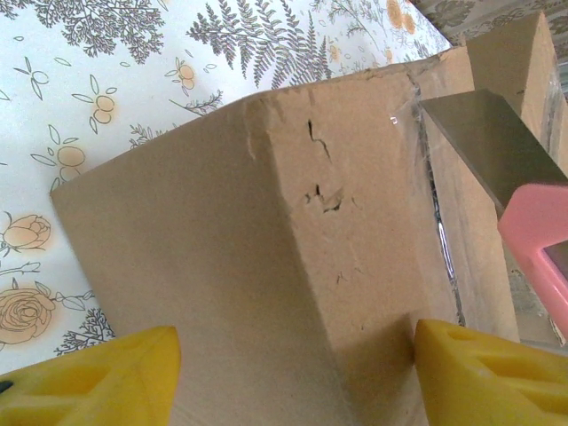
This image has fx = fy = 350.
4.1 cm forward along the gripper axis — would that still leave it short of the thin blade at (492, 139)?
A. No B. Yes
A
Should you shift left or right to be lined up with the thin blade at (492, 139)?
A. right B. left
A
